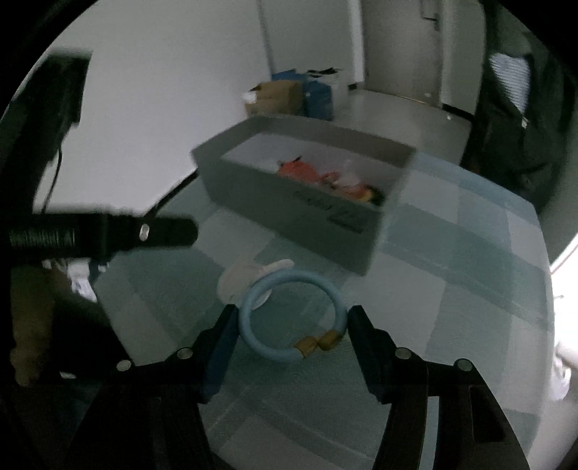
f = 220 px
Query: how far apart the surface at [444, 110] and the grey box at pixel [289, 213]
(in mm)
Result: 2505 mm
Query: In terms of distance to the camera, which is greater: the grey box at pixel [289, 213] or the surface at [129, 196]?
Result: The surface at [129, 196]
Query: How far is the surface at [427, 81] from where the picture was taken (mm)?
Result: 1435 mm
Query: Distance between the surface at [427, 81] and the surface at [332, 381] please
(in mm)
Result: 2562 mm
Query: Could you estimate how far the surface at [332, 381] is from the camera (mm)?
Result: 112 mm
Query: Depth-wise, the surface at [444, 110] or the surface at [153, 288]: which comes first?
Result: The surface at [153, 288]
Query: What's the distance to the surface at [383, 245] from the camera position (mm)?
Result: 167 mm
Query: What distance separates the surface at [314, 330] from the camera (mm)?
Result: 133 mm
